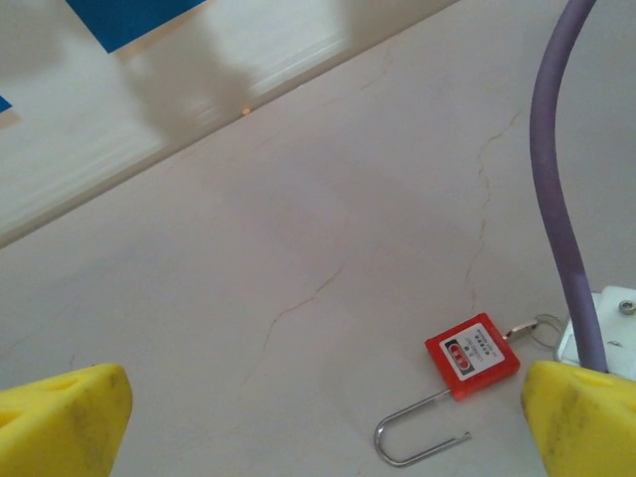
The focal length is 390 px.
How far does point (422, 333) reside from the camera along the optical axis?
0.924ft

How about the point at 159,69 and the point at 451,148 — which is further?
the point at 159,69

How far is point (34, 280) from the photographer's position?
458mm

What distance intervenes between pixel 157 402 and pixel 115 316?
112 mm

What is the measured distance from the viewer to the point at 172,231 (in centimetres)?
42.9

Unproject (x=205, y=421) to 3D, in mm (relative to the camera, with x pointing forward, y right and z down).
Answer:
(296, -86, 140)

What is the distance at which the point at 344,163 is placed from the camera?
402 mm

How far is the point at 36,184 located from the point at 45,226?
0.055m

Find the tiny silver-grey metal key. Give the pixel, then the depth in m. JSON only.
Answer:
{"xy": [521, 331], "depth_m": 0.261}

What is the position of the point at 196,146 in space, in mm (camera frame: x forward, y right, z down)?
(502, -157, -118)

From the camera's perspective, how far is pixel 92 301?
1.338 feet

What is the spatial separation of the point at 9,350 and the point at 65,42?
33.0 cm

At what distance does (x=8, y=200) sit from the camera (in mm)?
501

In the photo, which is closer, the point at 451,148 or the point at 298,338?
the point at 298,338

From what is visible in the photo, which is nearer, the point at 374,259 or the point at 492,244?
the point at 492,244

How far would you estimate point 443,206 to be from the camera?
336mm

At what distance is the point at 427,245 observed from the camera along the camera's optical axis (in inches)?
12.59

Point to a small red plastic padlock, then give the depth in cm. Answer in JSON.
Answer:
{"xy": [472, 356], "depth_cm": 24.4}

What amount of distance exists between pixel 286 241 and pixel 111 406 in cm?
28.3
